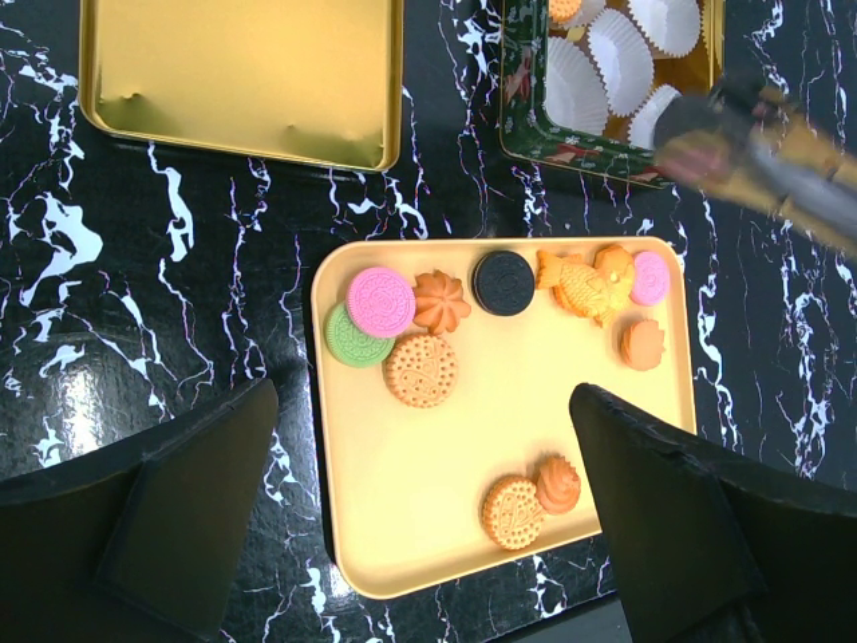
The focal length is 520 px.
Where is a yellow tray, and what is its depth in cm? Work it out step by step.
Pixel: (411, 472)
Edge pixels: (492, 240), (521, 556)
Apparent size = √((521 − 492)² + (556 − 240)²) = 317 px
True size ≈ 22.1 cm
Distance = focal length × true size ÷ apparent size = 520 × 22.1 ÷ 317 = 36.3 cm
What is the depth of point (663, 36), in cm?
40.5
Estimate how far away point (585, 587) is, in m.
0.398
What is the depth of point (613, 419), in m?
0.118
